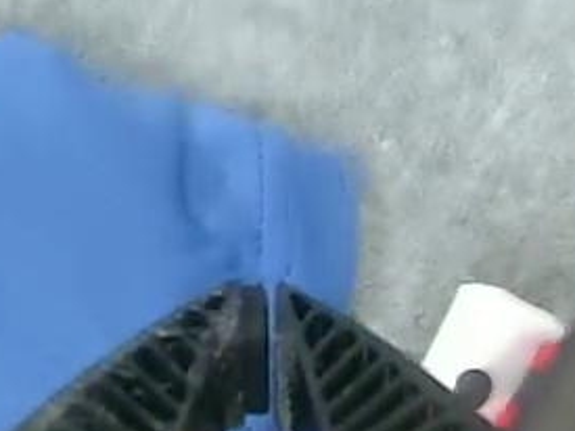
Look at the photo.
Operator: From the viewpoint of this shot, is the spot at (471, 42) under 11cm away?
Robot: No.
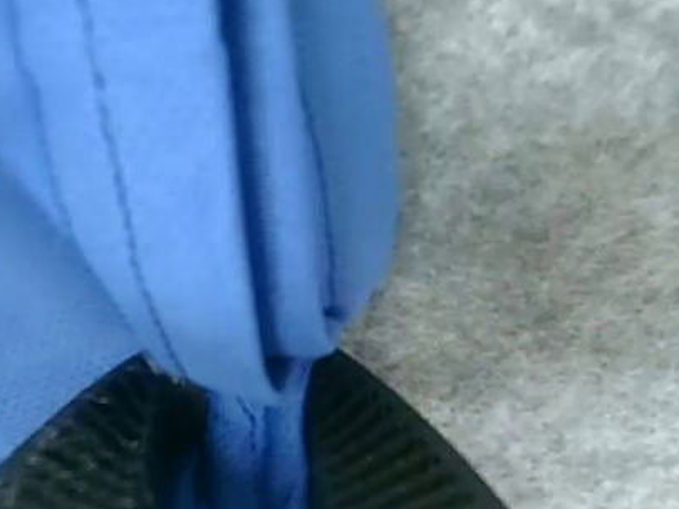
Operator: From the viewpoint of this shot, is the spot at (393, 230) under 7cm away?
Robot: No.
